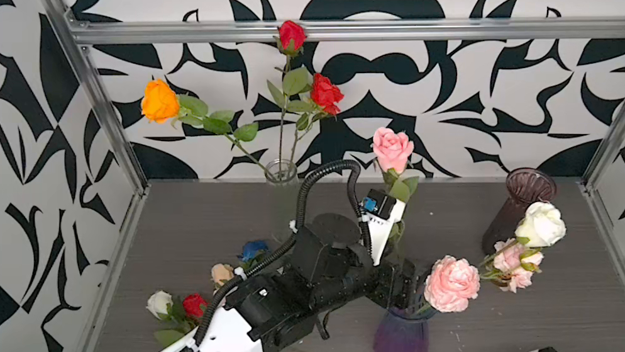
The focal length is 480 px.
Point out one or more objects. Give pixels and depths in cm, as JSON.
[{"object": "small red artificial rose", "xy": [292, 38], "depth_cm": 89.5}, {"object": "orange artificial rose", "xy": [161, 101], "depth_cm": 77.3}, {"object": "large red artificial rose", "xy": [326, 96], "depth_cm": 93.1}, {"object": "dark maroon glass vase", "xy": [527, 187], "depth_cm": 98.7}]
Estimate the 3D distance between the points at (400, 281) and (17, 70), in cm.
76.1
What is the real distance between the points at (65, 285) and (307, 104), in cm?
61.2
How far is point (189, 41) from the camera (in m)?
1.00
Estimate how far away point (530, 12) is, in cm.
95.4
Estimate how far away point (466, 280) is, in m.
0.65
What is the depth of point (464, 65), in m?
1.04
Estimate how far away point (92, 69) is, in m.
1.03
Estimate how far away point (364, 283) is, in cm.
61.0
